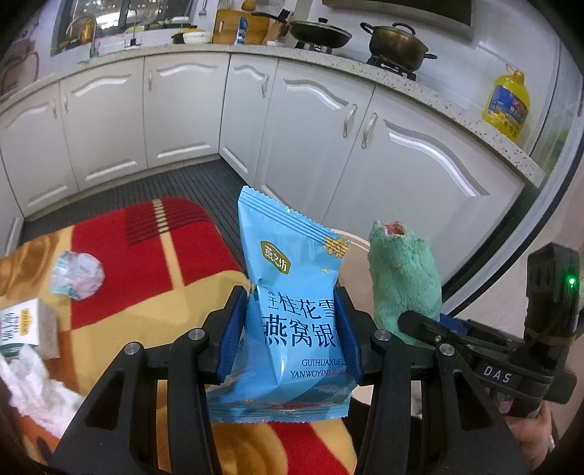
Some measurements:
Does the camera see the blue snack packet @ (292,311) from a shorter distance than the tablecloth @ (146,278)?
Yep.
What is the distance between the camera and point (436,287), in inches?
~5.2 inches.
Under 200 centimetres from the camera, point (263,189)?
Yep.
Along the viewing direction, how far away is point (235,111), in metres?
~1.009 metres.
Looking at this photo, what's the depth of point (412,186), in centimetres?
~49.1 centimetres.
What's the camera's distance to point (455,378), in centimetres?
~5.1 centimetres.
